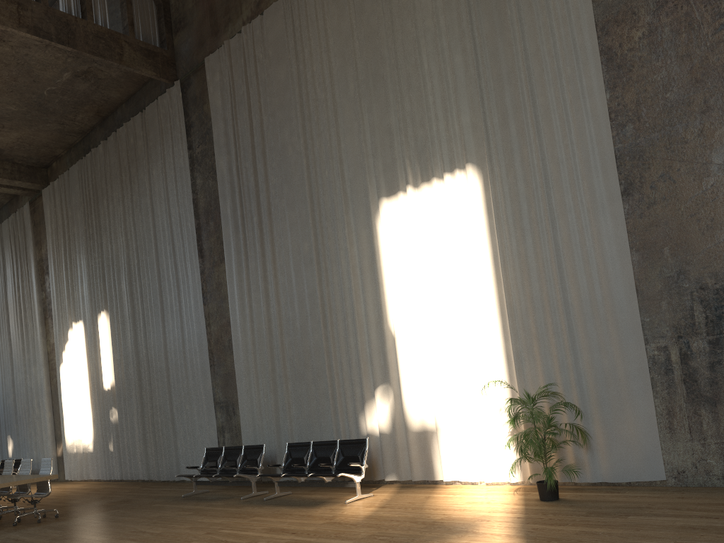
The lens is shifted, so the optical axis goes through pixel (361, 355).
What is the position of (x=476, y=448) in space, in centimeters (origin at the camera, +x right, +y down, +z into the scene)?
(160, 130, 867)

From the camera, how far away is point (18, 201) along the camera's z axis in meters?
20.3

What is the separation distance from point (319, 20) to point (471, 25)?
3.24 metres

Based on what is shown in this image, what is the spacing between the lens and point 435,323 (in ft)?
29.8

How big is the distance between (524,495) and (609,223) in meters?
3.40

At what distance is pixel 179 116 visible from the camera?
13.4 m

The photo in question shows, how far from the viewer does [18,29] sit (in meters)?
11.3

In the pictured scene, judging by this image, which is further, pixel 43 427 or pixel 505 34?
pixel 43 427

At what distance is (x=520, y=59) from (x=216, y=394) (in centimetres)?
855

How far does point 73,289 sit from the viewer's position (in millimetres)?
17285

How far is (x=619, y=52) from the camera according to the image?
735 centimetres

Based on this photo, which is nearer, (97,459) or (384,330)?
(384,330)

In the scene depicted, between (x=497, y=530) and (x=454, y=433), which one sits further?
(x=454, y=433)

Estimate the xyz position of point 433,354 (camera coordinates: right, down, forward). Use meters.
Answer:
(1.05, -0.01, 9.05)

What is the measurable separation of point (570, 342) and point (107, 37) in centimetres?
1117

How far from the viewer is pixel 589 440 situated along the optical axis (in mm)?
7553

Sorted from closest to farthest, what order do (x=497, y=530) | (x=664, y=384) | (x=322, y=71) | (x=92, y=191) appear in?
(x=497, y=530), (x=664, y=384), (x=322, y=71), (x=92, y=191)

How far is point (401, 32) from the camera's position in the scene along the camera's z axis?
30.5 feet

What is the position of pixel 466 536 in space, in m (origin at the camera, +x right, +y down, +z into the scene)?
(0.98, 1.71, 5.87)

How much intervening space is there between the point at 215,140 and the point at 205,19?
2.72 metres

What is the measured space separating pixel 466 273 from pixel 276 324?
13.7 feet

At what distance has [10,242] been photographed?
20398mm

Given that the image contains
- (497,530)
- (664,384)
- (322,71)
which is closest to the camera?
(497,530)
